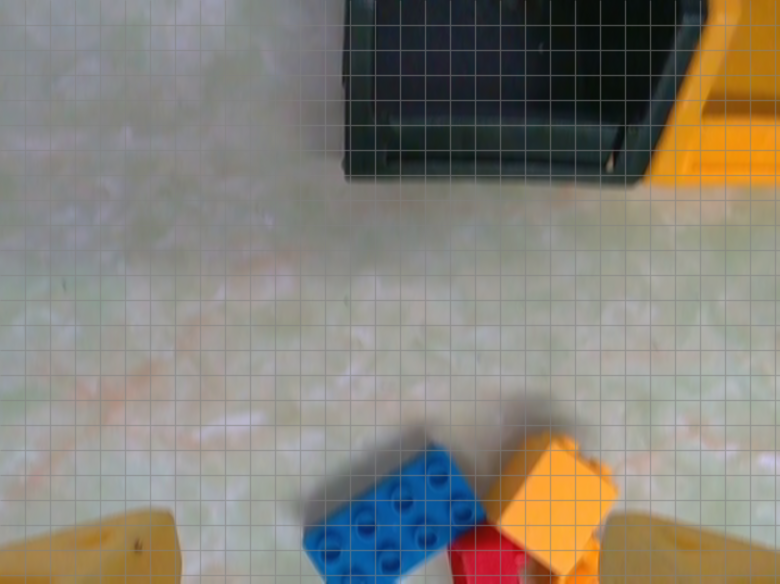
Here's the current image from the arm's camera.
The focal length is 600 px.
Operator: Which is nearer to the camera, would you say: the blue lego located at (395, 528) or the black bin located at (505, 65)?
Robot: blue lego
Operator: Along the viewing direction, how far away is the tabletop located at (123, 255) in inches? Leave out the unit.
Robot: 9.8
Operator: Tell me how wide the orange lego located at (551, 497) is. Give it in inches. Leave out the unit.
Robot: 1.6
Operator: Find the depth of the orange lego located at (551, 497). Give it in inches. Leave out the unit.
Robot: 8.7
